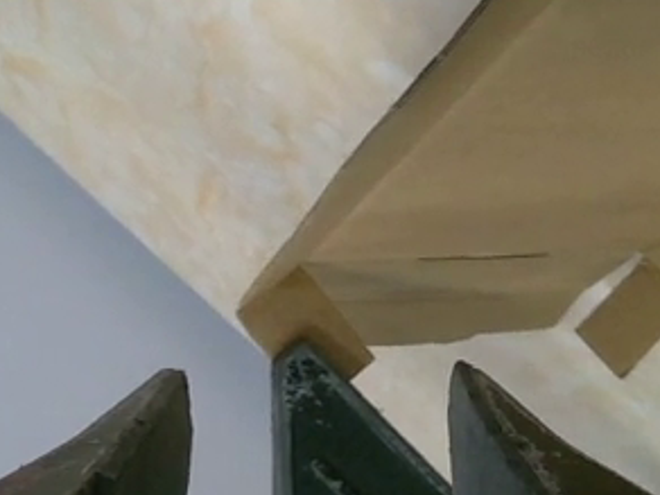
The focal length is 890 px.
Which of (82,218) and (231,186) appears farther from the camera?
(82,218)

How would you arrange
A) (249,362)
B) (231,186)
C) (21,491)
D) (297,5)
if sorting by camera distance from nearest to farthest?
(21,491) → (297,5) → (231,186) → (249,362)

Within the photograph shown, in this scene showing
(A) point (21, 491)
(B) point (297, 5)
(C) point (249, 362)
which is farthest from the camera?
(C) point (249, 362)

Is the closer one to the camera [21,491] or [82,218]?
[21,491]

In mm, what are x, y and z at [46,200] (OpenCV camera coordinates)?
(-232, -39, 729)

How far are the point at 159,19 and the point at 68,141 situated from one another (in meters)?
0.23

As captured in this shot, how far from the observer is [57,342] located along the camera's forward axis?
0.69 m

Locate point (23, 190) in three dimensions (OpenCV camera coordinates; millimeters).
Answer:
(-250, -46, 728)

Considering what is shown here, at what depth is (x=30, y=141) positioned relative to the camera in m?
0.74

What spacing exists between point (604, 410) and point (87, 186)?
0.44 metres

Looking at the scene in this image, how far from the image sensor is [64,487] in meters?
0.09

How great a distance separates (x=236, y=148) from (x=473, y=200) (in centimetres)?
26.3

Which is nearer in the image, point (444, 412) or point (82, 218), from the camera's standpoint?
point (444, 412)

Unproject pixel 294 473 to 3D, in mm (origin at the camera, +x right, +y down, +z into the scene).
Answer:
(-10, 67, 263)

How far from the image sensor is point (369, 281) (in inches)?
10.62

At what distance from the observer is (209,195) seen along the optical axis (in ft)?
1.80

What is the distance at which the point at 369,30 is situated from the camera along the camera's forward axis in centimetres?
34.3

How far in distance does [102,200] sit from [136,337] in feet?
0.37

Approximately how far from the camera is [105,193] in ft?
2.21

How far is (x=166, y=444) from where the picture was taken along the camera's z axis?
0.12m

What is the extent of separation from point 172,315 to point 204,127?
0.873 ft

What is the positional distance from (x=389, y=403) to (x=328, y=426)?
0.32 metres

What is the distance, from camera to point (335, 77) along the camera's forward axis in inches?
14.88
